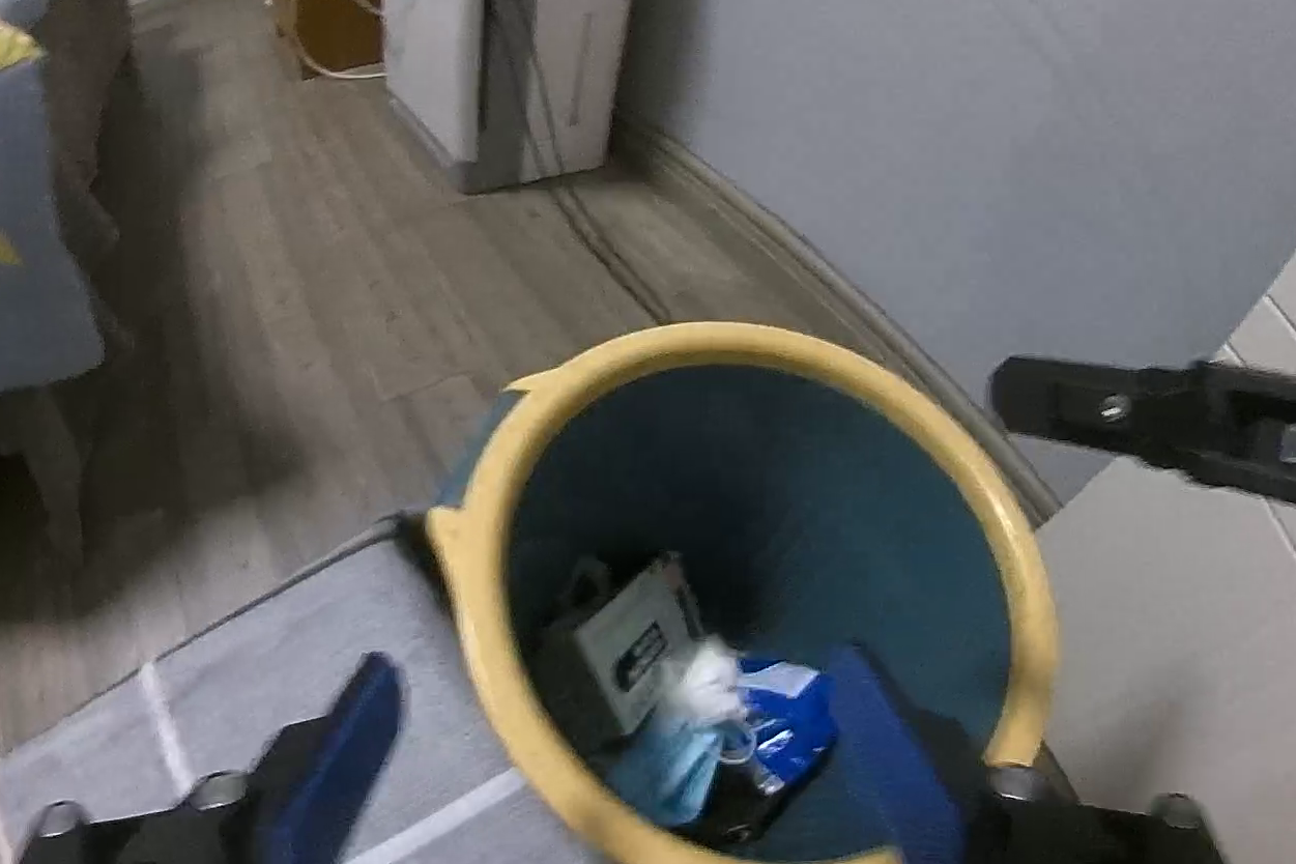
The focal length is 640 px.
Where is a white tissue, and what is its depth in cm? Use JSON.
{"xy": [698, 691], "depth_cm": 37.7}
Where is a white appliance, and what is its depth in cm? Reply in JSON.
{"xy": [462, 69], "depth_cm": 64.5}
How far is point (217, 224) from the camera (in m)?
0.707
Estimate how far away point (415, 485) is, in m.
0.537
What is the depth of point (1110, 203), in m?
0.377
